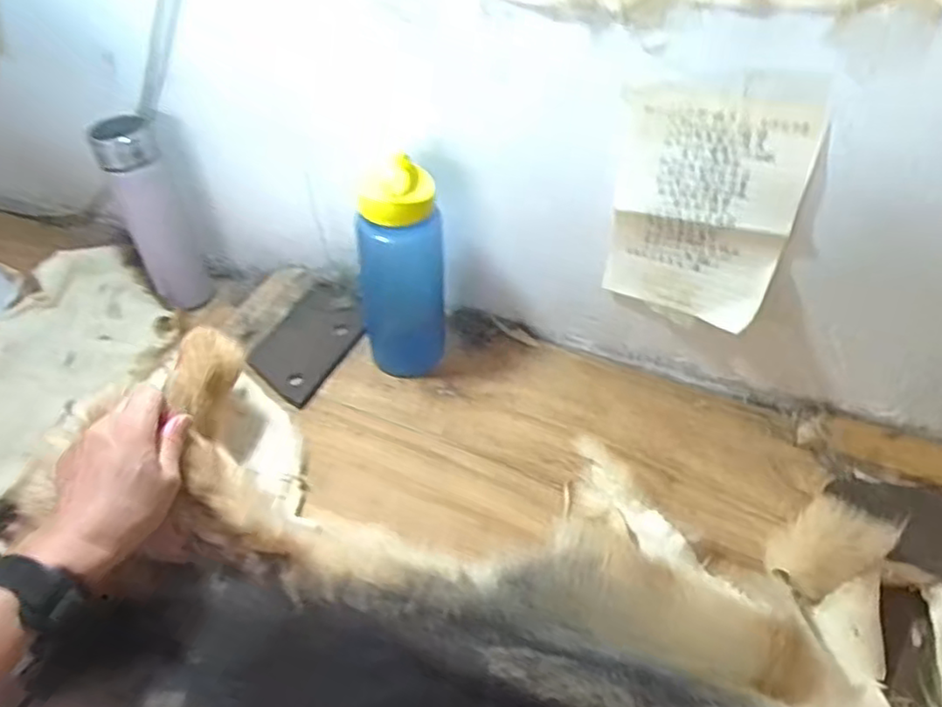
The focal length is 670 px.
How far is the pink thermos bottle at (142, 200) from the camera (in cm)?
78.4
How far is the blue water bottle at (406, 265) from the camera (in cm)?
66.0
